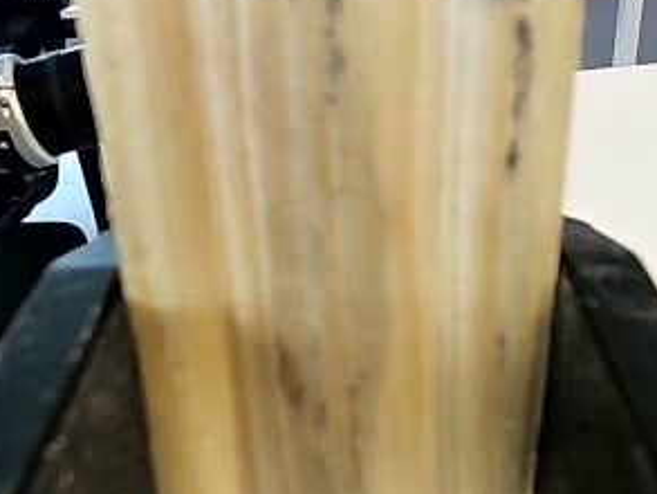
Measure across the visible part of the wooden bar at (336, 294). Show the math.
Real span ≈ 4.4 cm
Edge pixels: (122, 275), (551, 313)
Apparent span = √((551 - 122)² + (313 - 275)²) = 431 px
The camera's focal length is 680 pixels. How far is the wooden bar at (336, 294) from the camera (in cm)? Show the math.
Distance = focal length · real span / apparent span = 680 · 4.4 / 431 = 6.9 cm
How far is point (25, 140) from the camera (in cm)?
38.7
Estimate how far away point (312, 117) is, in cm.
6.4
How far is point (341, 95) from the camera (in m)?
0.063
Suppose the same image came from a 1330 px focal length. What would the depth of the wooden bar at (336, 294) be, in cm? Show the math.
Distance = focal length · real span / apparent span = 1330 · 4.4 / 431 = 13.6 cm
